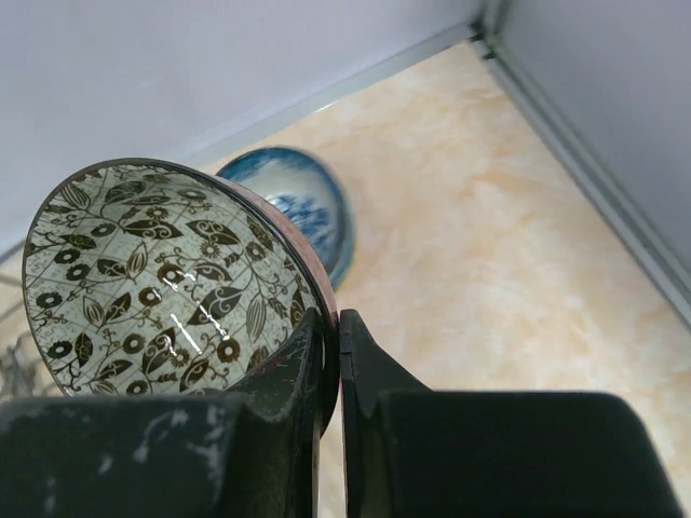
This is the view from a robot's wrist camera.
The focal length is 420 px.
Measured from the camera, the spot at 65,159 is four hundred ten millimetres away.
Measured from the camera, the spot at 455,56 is four hundred fifty-six millimetres away.
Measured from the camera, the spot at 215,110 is four hundred forty millimetres away.
